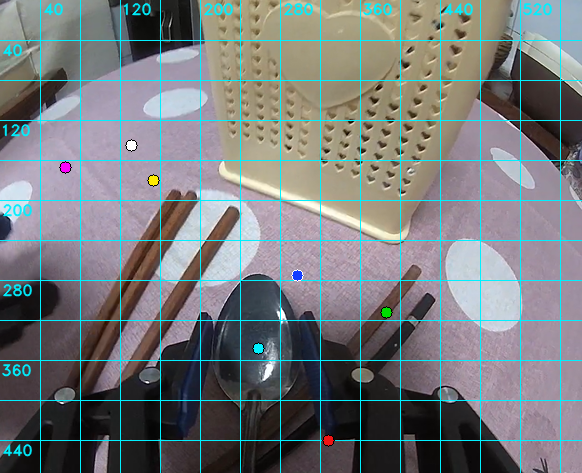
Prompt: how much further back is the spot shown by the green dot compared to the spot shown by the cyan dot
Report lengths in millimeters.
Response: Around 29 millimeters.

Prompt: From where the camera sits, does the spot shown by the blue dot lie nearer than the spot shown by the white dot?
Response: Yep.

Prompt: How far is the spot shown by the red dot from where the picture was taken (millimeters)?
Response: Around 102 millimeters.

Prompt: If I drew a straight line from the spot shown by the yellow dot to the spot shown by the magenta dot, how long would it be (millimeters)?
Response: Around 101 millimeters.

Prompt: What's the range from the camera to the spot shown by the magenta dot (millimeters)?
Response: Around 195 millimeters.

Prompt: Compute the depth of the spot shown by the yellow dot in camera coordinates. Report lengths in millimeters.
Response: Around 189 millimeters.

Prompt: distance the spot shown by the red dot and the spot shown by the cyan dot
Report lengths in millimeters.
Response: Around 52 millimeters.

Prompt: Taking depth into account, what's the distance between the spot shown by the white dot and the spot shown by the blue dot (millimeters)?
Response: Around 183 millimeters.

